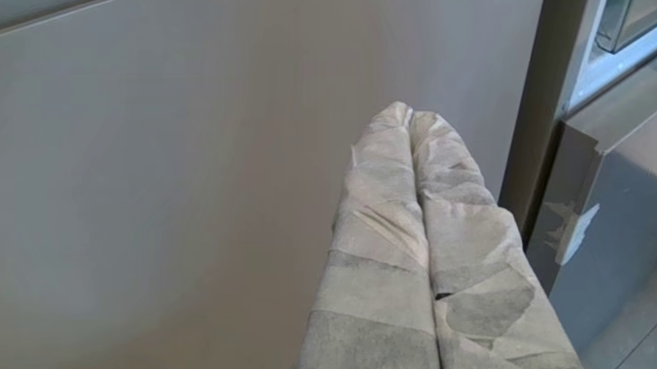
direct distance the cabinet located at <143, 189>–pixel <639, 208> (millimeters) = 769
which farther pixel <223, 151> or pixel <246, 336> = pixel <246, 336>
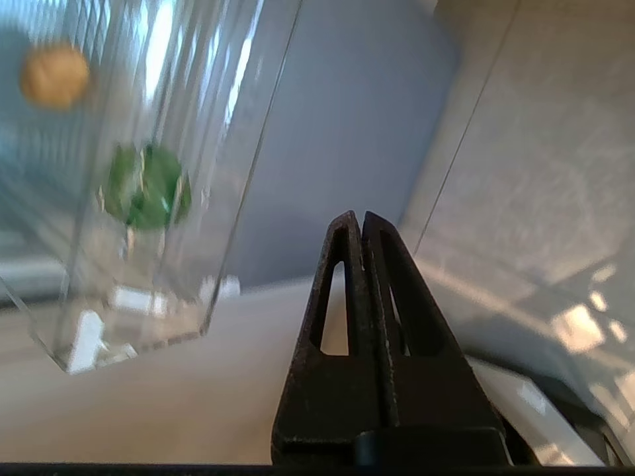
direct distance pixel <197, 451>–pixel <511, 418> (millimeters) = 705
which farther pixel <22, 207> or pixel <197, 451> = pixel <197, 451>
